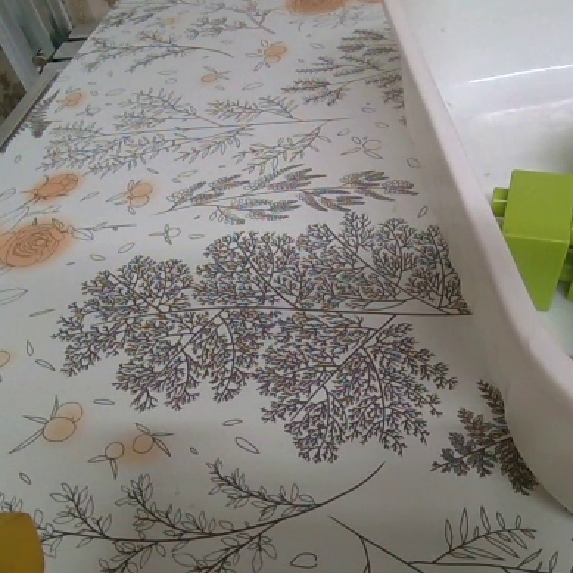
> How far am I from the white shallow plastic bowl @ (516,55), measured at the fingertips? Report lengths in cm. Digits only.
25.1
